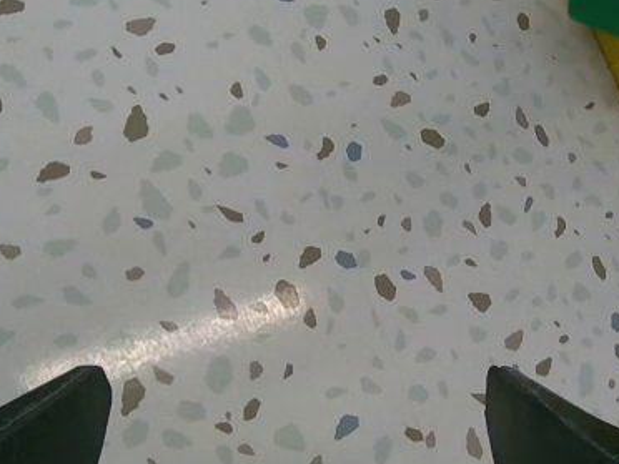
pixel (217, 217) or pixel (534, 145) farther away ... Pixel (534, 145).
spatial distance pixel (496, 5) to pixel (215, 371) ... 407 mm.
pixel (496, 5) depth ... 573 mm.
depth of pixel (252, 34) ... 460 mm.
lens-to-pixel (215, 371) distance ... 370 mm.
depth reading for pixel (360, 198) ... 449 mm.
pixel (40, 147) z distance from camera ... 375 mm.
